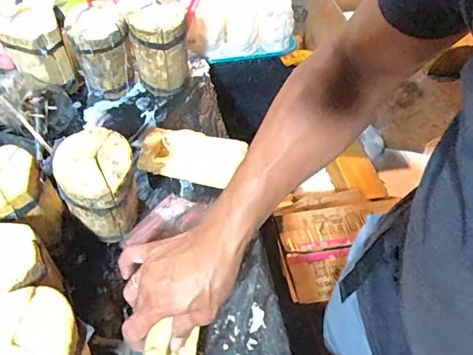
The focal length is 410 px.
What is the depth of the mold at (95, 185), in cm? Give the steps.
Edges: (102, 127), (102, 241)
Physical size ≈ 14.7 cm
Size in the image = 241 − 127 = 114 px
Depth = focal length × physical size / size in the image = 410 × 14.7 / 114 = 52.9 cm
